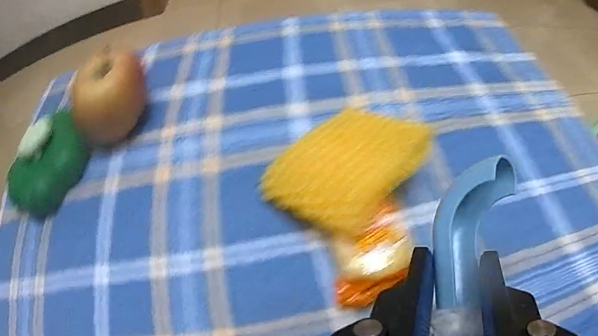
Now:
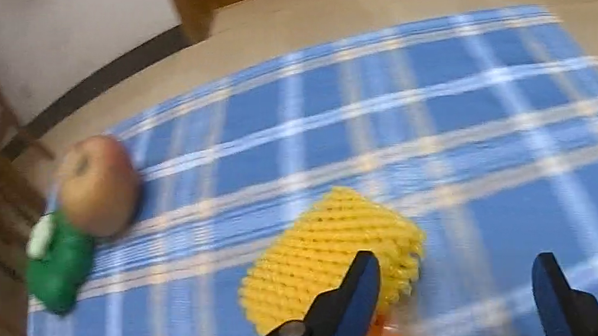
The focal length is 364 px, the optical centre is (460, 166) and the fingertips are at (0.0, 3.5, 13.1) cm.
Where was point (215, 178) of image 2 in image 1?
[222, 102]
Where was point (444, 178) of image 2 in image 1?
[417, 118]
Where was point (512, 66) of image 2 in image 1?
[468, 52]
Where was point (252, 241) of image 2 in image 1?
[261, 149]
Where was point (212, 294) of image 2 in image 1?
[219, 189]
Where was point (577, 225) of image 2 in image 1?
[514, 159]
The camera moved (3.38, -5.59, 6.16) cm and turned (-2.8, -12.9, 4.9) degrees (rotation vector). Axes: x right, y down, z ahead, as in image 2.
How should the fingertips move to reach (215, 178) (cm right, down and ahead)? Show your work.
In image 1: (222, 102)
Lens distortion: noticeable, but triangulation still works here
Without the rotation = (222, 102) rotated by (2.8, 12.9, -4.9) degrees = (319, 107)
Parallax in x = 319 - 215 = 104 px
Pixels from centre = 319 - 460 = -141 px
Depth = (focal length * move right - pixels from centre * move ahead) / parallax = (364 * 3.38 - (-141) * 6.16) / 104 = (1230.32 - (-868.56)) / 104 = 2098.88 / 104 = 20.2 cm
Right of the camera ~ -16.2 cm
Down from the camera ~ 0.8 cm
Offset = (right, down, depth) - fingertips = (-16.2, 0.8, 20.2) - (0.0, 3.5, 13.1) = (-16.2, -2.7, 7.1) cm
Between the fingers? no
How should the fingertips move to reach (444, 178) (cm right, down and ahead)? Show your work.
In image 1: (417, 118)
Lens distortion: small
Without the rotation = (417, 118) rotated by (2.8, 12.9, -4.9) degrees = (494, 100)
Parallax in y = 100 - 178 = -78 px
Pixels from centre = 100 - 166 = -66 px
Depth = (focal length * move down - pixels from centre * move ahead) / parallax = (364 * (-5.59) - (-66) * 6.16) / (-78) = (-2034.76 - (-406.56)) / (-78) = -1628.2 / (-78) = 20.9 cm
Right of the camera = (x - centre x) * depth / focal length = (444 - 460) * 20.9 / 364 = -0.9 cm
Down from the camera = (y - centre y) * depth / focal length = (178 - 166) * 20.9 / 364 = 0.7 cm
Offset = (right, down, depth) - fingertips = (-0.9, 0.7, 20.9) - (0.0, 3.5, 13.1) = (-0.9, -2.8, 7.8) cm
Between the fingers? no
